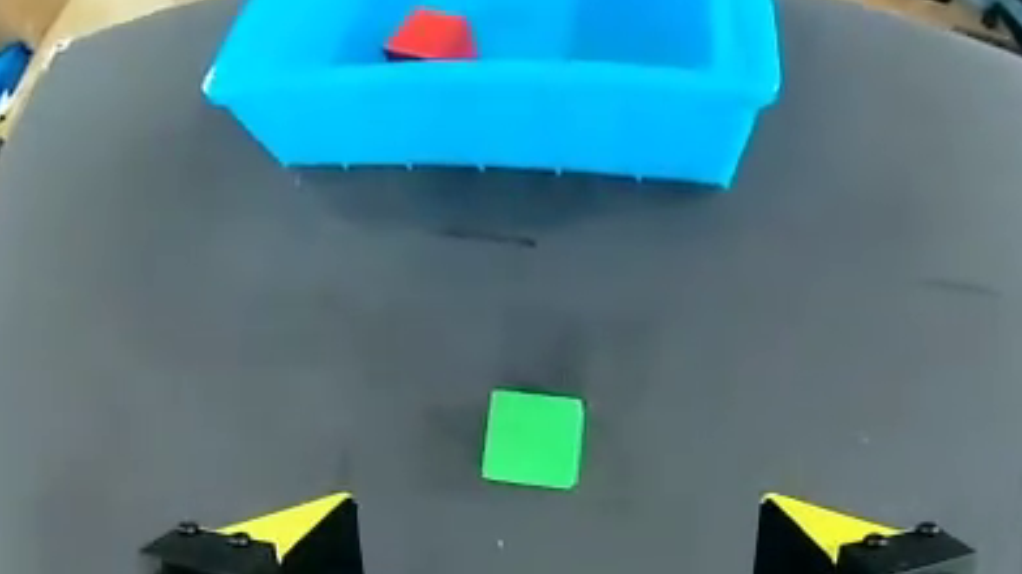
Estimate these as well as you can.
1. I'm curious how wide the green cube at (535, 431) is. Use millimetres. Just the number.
30
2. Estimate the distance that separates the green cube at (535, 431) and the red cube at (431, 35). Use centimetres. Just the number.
17.9
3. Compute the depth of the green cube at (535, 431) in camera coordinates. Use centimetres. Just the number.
16.8
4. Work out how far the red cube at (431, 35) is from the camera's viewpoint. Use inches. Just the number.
8.7
